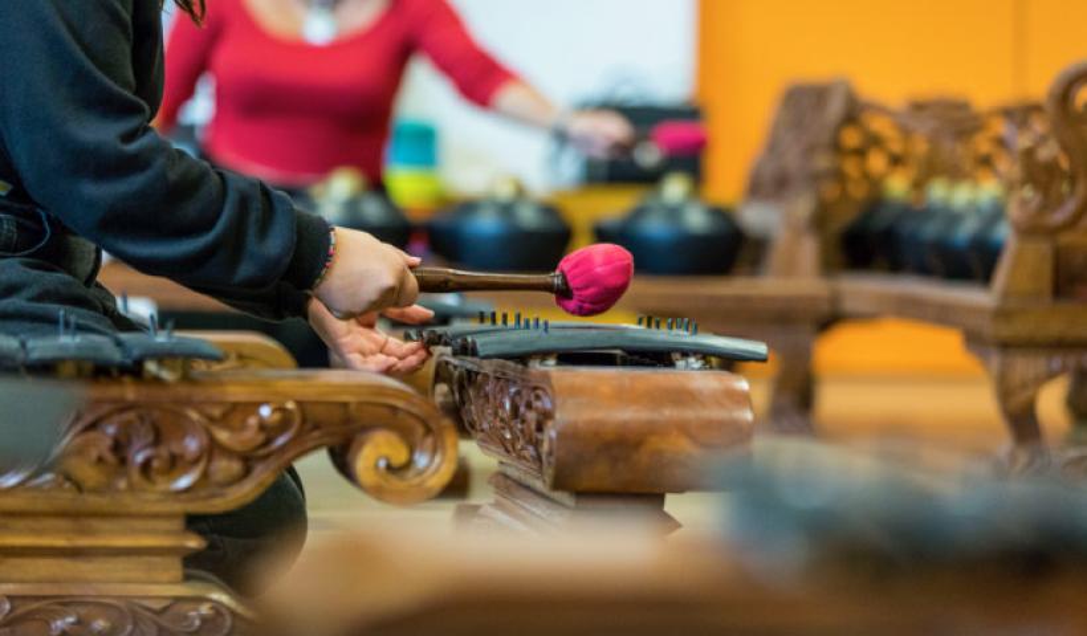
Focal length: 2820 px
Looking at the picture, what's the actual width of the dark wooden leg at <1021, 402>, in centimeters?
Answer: Roughly 11.6 centimeters.
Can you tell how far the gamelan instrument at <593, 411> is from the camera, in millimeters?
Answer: Roughly 2827 millimeters.
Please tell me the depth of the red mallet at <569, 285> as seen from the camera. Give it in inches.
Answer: Roughly 122.1 inches.
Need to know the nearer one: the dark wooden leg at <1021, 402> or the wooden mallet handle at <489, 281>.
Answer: The wooden mallet handle.
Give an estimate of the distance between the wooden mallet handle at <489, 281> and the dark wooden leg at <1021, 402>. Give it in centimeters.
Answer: Roughly 203.9 centimeters.
